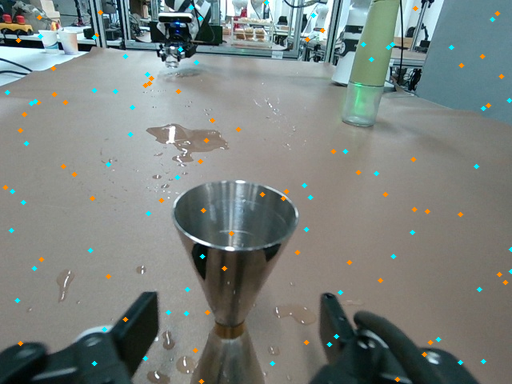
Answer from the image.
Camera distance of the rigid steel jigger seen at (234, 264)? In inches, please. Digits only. 4
